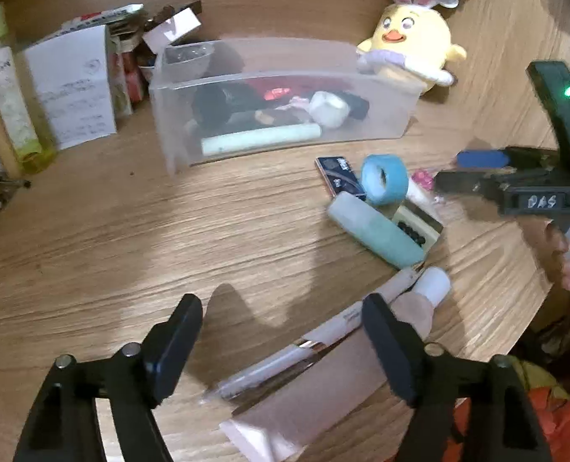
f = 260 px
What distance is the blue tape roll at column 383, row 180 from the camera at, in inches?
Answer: ~6.9 inches
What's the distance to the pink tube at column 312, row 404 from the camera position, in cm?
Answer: ~9.4 centimetres
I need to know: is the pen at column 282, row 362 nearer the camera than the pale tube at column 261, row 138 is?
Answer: yep
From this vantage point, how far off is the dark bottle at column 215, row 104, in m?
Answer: ~0.164 metres
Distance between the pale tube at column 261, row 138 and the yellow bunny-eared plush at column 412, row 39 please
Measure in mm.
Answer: ~326 millimetres
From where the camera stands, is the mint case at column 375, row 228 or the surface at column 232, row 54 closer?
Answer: the mint case at column 375, row 228
